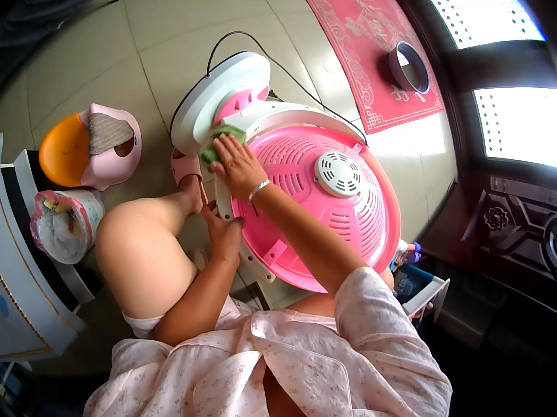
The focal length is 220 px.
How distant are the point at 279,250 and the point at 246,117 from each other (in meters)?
0.329

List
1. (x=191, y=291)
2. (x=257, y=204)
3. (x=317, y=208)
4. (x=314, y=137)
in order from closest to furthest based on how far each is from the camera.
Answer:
(x=191, y=291) < (x=257, y=204) < (x=317, y=208) < (x=314, y=137)

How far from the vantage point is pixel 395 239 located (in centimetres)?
55.6

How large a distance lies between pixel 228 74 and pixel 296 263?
0.457 meters

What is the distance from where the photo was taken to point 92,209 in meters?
0.492

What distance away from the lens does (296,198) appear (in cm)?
44.3

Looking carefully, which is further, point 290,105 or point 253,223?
point 290,105

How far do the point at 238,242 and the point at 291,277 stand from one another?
0.162 metres

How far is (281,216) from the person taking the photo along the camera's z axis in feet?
1.166

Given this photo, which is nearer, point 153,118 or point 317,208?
point 317,208

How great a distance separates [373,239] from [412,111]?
1054 mm

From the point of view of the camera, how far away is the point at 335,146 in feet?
1.740

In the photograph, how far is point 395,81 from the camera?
925mm

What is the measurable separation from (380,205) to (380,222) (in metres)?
0.045

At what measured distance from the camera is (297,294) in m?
0.959

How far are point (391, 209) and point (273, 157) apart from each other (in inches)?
15.47

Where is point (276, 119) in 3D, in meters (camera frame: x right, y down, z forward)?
(-0.001, -0.244, 0.556)

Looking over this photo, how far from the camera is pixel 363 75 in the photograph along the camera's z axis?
2.819ft

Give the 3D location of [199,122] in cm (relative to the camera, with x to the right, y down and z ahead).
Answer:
(-18.6, -20.6, 46.1)

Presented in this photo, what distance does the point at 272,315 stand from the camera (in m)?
0.323

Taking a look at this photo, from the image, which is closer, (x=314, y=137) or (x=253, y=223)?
(x=253, y=223)

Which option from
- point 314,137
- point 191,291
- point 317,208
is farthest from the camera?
point 314,137

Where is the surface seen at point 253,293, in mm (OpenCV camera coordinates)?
(-104, 365, 869)
